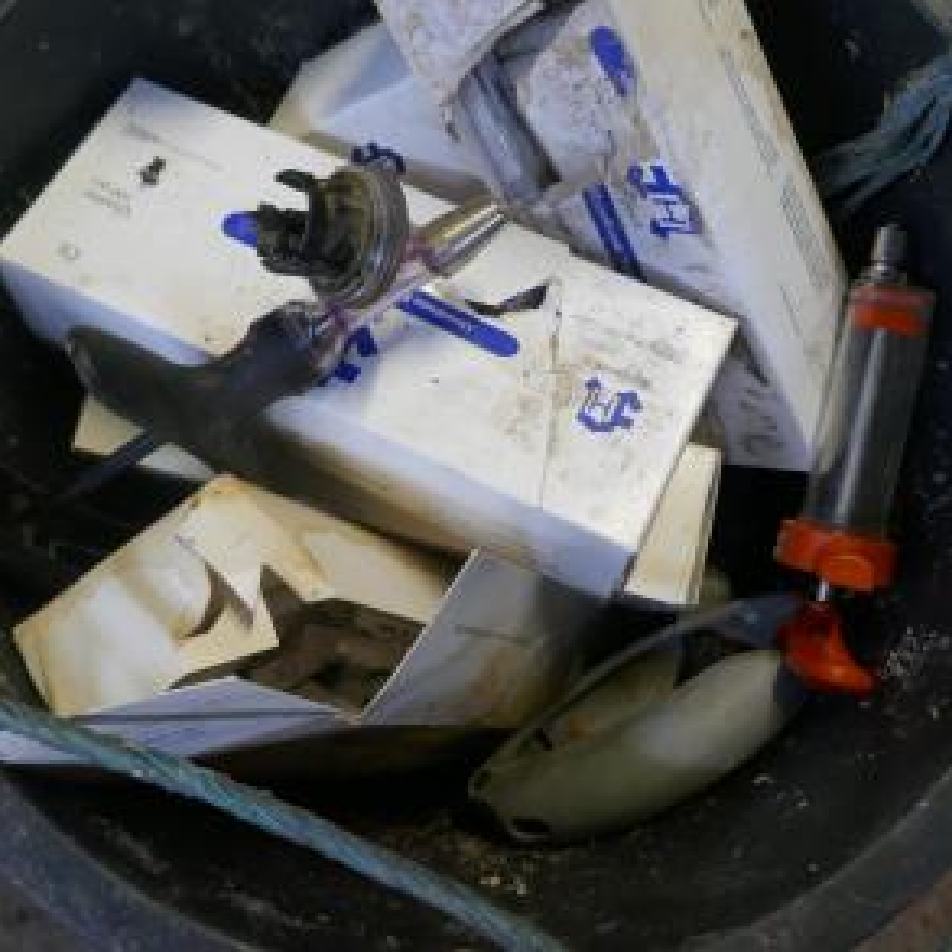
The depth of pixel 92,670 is 65.4 centimetres.
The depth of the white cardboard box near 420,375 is 66.8 centimetres.
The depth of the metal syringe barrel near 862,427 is 71.3 centimetres.
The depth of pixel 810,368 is 70.8 centimetres.
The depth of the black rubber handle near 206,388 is 66.1 centimetres.
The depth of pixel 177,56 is 75.2 centimetres.
